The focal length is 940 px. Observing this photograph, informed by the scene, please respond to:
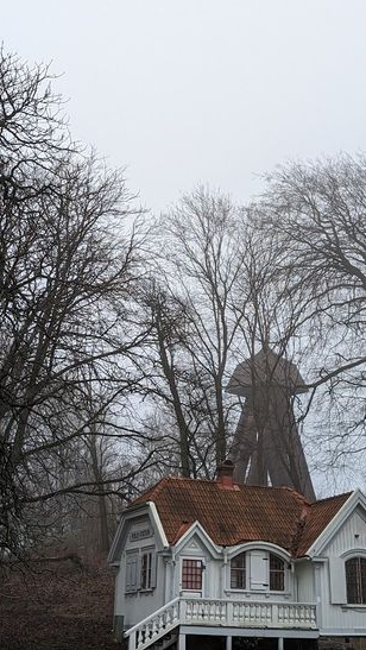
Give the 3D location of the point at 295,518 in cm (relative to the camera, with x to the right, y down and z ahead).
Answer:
(347, 597, 2889)

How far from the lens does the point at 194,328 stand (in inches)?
1542

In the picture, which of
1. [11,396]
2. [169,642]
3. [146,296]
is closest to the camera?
[11,396]

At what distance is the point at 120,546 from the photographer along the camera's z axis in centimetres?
2908

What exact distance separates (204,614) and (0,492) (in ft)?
35.6

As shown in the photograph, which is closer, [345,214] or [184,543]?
[184,543]

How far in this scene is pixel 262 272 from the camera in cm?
3999

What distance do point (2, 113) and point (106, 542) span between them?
29277 millimetres

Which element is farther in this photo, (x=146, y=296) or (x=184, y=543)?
(x=146, y=296)

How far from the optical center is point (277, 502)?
96.6 ft

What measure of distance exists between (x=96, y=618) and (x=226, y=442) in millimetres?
10928

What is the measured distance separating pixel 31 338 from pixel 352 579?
11446 millimetres

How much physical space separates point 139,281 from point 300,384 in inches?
416

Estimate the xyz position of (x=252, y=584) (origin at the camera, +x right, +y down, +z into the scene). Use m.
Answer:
(1.98, 7.36, 26.67)

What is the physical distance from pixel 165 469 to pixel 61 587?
764 cm

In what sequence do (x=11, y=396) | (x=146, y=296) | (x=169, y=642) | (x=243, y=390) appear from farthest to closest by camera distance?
(x=243, y=390) → (x=146, y=296) → (x=169, y=642) → (x=11, y=396)

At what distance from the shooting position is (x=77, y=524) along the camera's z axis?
5558 cm

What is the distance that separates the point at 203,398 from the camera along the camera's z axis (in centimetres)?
3433

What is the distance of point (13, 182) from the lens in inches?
587

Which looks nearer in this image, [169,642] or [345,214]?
[169,642]

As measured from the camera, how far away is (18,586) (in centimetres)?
3412

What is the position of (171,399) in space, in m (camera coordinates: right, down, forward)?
(-0.38, 2.53, 31.73)

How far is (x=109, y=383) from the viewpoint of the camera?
29.4 metres
